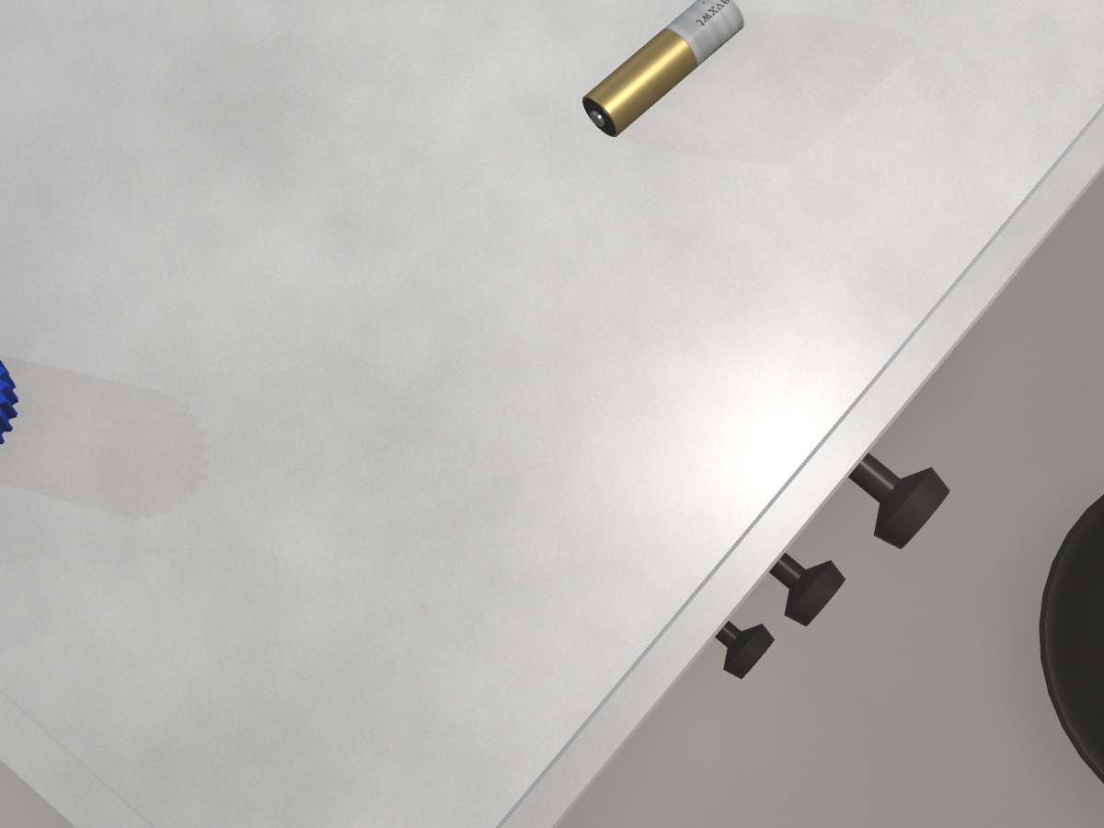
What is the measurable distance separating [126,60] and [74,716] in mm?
181

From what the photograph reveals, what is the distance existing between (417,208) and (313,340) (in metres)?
0.047

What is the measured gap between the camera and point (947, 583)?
1035mm

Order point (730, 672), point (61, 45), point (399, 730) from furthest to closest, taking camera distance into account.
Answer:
point (730, 672), point (61, 45), point (399, 730)

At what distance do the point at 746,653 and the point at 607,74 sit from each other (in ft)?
1.335

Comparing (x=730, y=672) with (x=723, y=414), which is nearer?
(x=723, y=414)

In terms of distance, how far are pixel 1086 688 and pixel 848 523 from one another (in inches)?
5.60

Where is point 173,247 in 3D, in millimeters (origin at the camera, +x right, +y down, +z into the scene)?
(-103, -45, 554)

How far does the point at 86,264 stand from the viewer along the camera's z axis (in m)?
0.551

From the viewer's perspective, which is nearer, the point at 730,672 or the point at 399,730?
the point at 399,730

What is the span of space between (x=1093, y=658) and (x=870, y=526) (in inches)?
5.04

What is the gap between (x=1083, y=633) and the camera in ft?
3.353

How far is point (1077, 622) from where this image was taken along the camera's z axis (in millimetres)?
1020

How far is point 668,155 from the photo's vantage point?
572 millimetres

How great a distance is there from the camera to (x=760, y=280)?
0.564 meters

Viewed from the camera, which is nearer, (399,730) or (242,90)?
(399,730)

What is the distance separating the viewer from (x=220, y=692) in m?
0.525

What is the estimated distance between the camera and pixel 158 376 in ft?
1.787

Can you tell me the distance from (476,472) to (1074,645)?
0.558 metres

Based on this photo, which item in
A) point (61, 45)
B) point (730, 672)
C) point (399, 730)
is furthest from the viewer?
point (730, 672)

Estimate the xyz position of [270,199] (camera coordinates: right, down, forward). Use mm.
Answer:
(-77, -59, 560)

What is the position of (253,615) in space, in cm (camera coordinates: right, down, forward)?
(-7.7, 5.2, 53.0)

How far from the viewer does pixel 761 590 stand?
102.7cm
